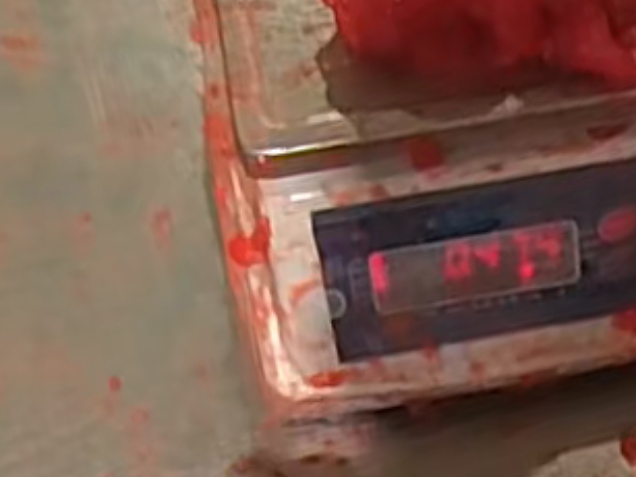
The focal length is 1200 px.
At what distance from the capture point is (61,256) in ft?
1.98

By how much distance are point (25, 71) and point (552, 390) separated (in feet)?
1.04

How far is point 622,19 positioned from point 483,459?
0.707 ft

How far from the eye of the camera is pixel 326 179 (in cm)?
46.4

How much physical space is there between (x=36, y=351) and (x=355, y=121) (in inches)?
8.78

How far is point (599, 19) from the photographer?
428mm

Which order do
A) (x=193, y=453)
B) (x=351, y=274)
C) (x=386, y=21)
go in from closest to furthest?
(x=386, y=21) < (x=351, y=274) < (x=193, y=453)

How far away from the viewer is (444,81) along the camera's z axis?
1.460ft

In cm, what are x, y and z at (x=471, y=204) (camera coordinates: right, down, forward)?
(6.1, -1.4, 47.8)

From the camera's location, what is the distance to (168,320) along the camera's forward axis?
582 millimetres

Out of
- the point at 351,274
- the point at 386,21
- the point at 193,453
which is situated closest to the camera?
the point at 386,21

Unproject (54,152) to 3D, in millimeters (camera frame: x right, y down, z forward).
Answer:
(-130, -43, 629)

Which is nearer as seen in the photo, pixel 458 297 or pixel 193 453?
pixel 458 297

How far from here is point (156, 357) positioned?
0.57 m

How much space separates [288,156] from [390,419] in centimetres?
15.9

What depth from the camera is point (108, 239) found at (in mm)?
606

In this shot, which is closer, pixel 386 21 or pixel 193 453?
pixel 386 21

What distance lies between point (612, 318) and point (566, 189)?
6.8 centimetres

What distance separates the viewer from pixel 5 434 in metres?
0.57

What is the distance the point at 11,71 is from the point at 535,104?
0.32 m

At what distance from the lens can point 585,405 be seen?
55.0 centimetres

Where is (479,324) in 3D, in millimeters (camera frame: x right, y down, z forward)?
(69, 37, 506)
